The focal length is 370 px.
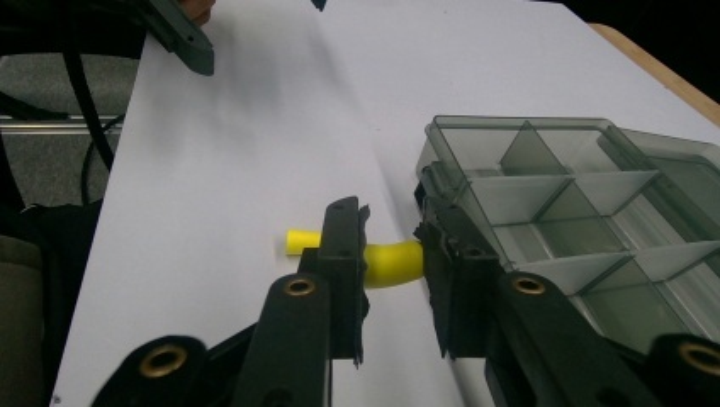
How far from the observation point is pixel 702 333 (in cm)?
19.2

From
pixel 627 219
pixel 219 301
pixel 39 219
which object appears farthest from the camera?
pixel 39 219

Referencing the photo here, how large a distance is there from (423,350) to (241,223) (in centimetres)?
11.0

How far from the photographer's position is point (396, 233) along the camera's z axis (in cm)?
20.5

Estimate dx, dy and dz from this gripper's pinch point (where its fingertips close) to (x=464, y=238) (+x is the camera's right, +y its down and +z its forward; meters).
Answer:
(0.014, -0.001, -0.034)

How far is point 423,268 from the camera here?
0.298 ft

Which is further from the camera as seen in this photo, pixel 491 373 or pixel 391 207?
pixel 391 207

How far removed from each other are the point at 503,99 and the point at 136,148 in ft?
0.926

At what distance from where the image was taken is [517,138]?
0.233 metres

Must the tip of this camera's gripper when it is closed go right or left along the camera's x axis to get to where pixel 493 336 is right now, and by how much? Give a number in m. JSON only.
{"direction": "right", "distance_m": 0.017}

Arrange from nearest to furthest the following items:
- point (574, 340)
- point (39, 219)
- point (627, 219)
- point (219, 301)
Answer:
point (574, 340) < point (219, 301) < point (627, 219) < point (39, 219)

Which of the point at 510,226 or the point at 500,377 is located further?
the point at 510,226

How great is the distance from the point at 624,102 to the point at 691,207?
0.201 m

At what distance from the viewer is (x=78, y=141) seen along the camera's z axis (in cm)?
109.1

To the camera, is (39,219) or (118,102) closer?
(39,219)

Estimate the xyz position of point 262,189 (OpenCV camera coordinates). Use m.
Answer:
(-0.055, -0.009, 0.210)

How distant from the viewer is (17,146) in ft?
3.443

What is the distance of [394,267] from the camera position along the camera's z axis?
8.8cm

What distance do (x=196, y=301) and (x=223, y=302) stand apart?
0.039 ft

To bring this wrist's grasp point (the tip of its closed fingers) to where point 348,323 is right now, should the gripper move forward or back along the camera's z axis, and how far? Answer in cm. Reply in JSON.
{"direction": "back", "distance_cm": 3.8}

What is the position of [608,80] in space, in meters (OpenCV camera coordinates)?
(0.258, -0.128, 0.376)

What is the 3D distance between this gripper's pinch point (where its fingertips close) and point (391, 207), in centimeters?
10.5

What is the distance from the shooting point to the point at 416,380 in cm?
15.5

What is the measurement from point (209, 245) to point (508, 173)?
18.7 centimetres

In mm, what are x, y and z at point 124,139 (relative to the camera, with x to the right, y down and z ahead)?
(-139, -39, 218)

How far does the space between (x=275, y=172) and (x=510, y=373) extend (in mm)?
180

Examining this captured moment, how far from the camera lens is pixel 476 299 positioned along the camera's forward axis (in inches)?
2.87
